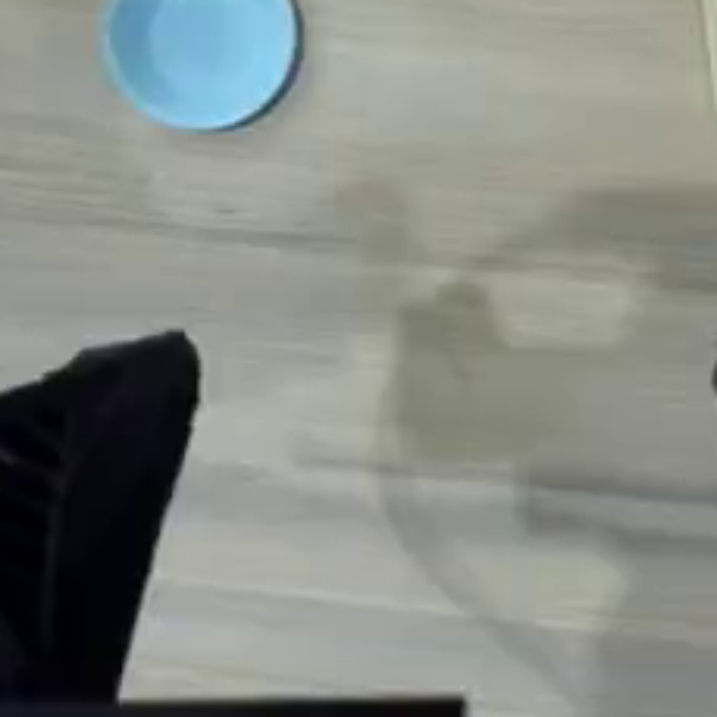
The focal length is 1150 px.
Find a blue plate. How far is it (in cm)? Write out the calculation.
Position in the image: (201, 32)
Edge pixels: (104, 34), (299, 34)
Apparent size = 299 - 104 = 195 px
Real size ~ 8.0 cm
Depth = focal length * real size / apparent size = 1150 * 8.0 / 195 = 47.2 cm
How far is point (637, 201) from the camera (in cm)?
48.2
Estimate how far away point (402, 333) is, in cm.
48.5
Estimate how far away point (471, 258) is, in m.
0.483
